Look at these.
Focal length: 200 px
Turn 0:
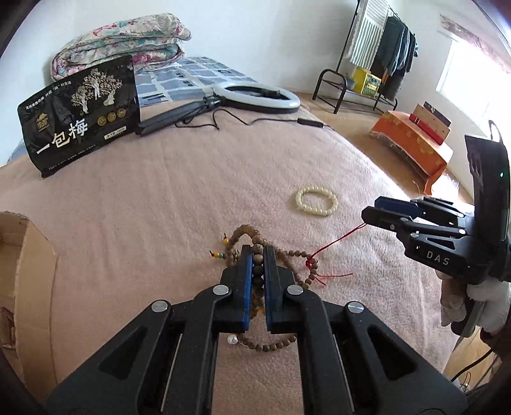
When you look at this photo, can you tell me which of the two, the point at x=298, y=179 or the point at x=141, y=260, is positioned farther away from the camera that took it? The point at x=298, y=179.
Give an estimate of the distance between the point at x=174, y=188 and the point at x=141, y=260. Around 10.6 cm.
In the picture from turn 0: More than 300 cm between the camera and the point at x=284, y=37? Nope.
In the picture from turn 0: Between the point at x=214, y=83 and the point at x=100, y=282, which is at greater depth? The point at x=214, y=83.
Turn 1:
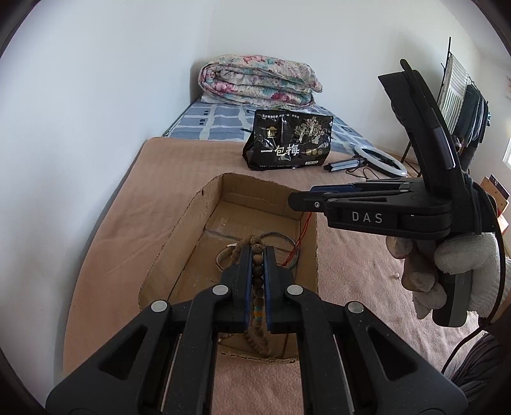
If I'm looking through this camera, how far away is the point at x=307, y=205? Around 17.1 cm.
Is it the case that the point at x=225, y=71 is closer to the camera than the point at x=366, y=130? Yep.
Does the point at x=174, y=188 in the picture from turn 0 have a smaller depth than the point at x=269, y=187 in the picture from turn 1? Yep.
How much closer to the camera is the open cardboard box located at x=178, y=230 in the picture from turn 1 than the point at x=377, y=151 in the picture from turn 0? 103.7 cm.
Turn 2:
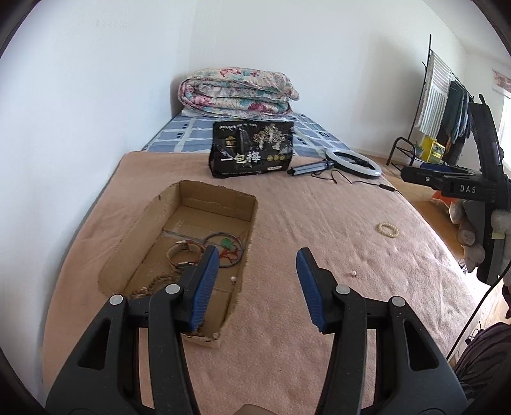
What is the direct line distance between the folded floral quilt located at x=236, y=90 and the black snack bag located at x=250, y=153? Around 76.5 cm.
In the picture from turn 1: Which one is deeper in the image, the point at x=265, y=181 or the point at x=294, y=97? The point at x=294, y=97.
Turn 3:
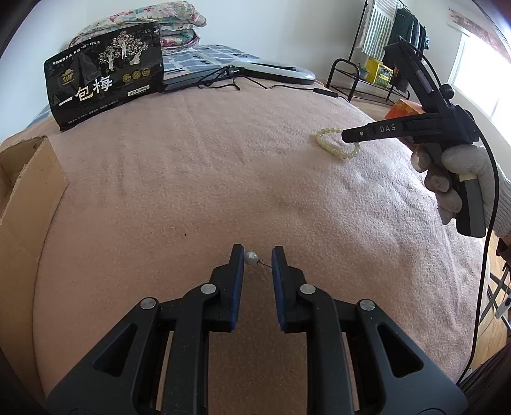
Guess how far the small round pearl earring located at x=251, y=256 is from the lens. Around 13.0 cm.
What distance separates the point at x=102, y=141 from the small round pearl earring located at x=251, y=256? Around 24.5 cm.
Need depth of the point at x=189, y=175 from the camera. Around 17.6 cm.
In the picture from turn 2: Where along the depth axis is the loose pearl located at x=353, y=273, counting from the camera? Around 30.8 cm.
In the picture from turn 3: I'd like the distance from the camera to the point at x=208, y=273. Around 12.0 cm.
